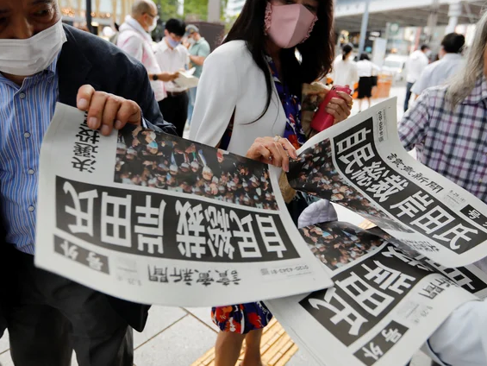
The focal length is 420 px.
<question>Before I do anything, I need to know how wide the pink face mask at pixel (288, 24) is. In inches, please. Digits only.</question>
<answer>5.6</answer>
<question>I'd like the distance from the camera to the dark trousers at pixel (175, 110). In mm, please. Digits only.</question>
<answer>3441</answer>
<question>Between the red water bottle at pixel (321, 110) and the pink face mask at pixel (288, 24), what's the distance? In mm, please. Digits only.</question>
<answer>263</answer>
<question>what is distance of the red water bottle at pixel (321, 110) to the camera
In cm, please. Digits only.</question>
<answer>123.5</answer>
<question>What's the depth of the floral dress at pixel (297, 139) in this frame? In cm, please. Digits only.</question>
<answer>124.9</answer>
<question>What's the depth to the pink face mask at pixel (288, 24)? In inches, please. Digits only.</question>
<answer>46.8</answer>
